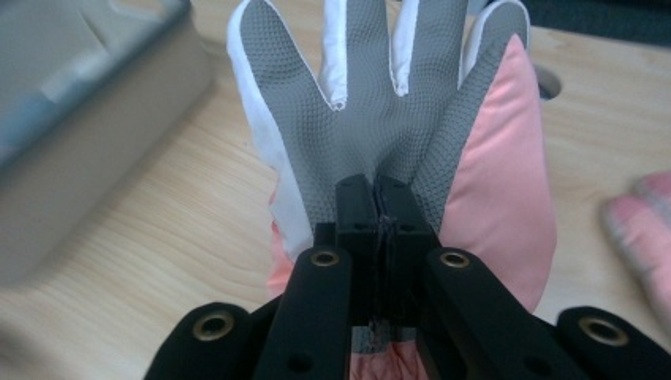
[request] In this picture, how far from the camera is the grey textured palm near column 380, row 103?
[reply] 14.0 cm
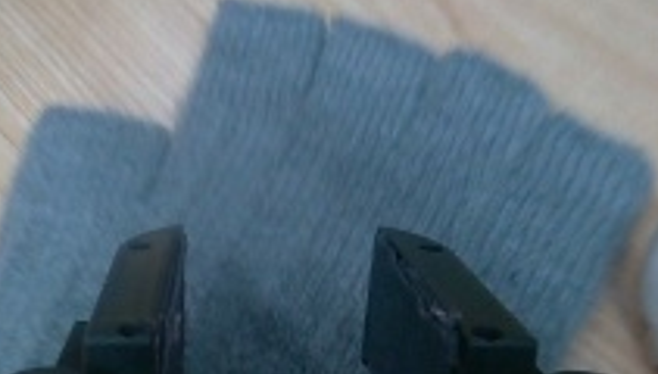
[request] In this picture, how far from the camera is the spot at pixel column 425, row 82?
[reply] 15.2 cm
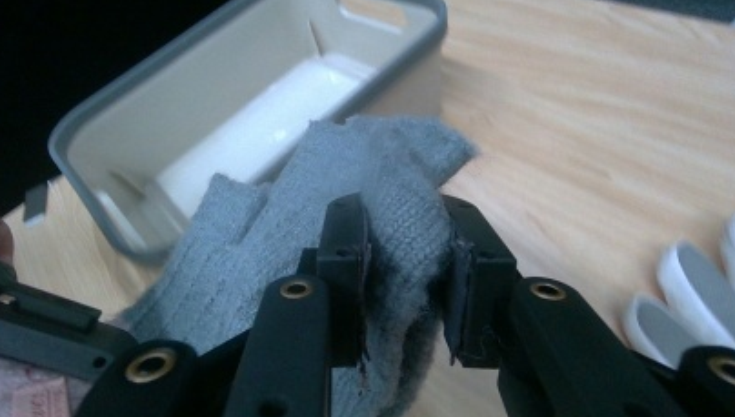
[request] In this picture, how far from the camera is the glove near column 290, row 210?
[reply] 14.0 cm
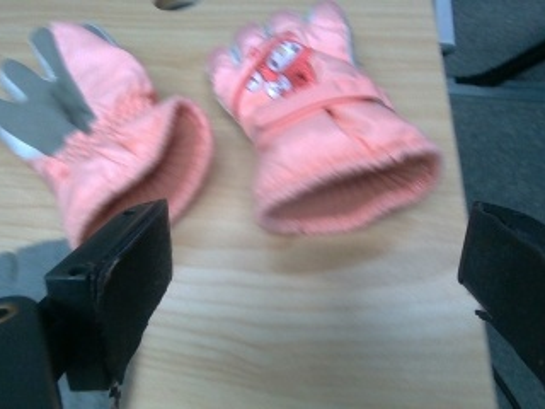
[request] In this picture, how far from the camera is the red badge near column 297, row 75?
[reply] 21.8 cm
